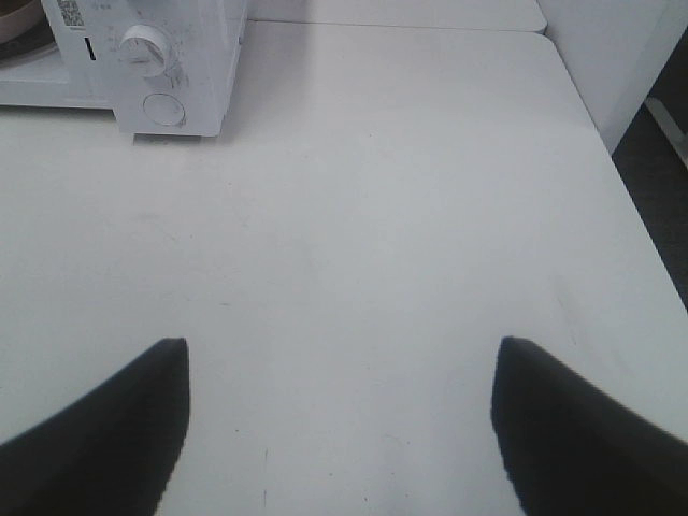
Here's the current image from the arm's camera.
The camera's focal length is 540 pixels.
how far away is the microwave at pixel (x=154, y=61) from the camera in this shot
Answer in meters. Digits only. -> 0.432
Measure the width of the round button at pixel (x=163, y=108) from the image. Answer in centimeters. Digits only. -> 3.5
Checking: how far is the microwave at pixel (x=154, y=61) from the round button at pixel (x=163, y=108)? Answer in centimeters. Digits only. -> 6.0
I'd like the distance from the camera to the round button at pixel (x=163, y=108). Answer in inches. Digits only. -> 19.1
